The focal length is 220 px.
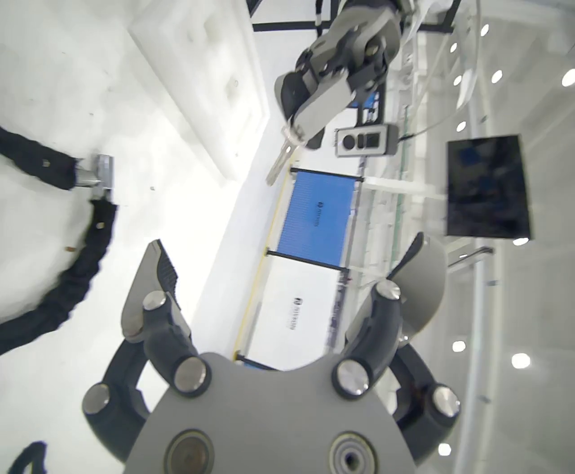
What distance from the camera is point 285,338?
2.796 meters

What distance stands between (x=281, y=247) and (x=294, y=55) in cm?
258.8

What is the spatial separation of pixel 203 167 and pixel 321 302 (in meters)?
2.777

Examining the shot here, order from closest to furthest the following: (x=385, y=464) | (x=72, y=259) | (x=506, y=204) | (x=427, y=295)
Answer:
(x=385, y=464) < (x=427, y=295) < (x=72, y=259) < (x=506, y=204)

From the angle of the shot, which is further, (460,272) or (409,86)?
(409,86)

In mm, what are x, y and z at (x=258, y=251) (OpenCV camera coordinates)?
(-233, 265, 2854)

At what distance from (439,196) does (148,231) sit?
3.964 metres

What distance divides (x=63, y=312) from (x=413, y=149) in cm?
539.9

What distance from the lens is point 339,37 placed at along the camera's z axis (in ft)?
0.567

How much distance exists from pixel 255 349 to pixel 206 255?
9.123 ft

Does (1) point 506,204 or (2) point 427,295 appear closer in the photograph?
(2) point 427,295

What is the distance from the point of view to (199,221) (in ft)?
1.411

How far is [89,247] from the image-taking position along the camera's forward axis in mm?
218

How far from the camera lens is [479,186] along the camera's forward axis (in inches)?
101.58

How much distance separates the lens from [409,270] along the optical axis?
0.084 m

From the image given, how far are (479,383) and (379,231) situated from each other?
2981mm

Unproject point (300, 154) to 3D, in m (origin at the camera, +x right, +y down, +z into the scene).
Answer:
(0.417, -1.324, 3.693)

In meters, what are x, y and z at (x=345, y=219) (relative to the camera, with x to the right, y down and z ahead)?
(1.022, -0.180, 3.174)

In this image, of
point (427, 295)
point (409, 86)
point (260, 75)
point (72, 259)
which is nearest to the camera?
point (427, 295)

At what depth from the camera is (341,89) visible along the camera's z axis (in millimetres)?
152

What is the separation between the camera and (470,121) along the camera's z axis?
3667mm

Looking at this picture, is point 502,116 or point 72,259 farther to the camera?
point 502,116

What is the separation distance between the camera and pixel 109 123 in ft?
0.747
